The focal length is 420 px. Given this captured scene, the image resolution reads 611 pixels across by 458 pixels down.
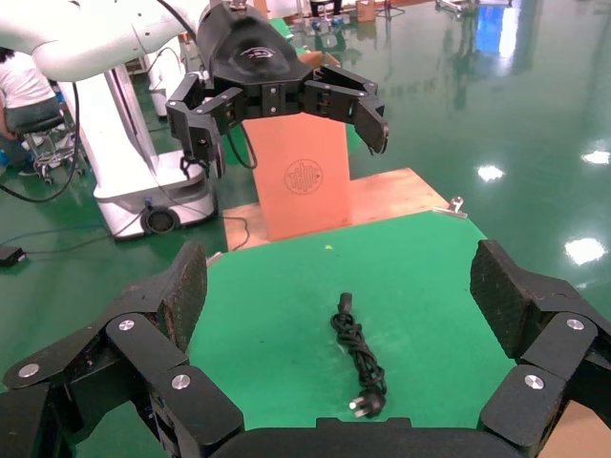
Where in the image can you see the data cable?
[356,352]

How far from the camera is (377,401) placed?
0.559m

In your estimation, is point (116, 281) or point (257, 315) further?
point (116, 281)

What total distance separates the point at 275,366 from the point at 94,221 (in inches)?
91.78

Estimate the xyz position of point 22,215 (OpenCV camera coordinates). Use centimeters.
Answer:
(-181.0, -8.8, 268.7)

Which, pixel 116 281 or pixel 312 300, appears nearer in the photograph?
pixel 312 300

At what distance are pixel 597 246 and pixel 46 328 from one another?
7.701 feet

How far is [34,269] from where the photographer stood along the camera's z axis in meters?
2.203

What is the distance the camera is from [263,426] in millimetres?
547

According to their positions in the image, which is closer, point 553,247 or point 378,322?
point 378,322

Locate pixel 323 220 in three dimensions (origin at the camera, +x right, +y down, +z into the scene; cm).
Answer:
(8.0, -3.6, 185.3)

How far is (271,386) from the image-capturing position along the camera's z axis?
1.962 feet

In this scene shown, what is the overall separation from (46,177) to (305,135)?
2344mm

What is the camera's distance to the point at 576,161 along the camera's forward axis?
2.135 metres

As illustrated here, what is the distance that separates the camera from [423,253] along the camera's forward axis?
833 mm

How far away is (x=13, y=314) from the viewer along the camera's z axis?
1929 mm

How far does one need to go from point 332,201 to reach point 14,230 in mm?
2023

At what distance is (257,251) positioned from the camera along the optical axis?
874 mm
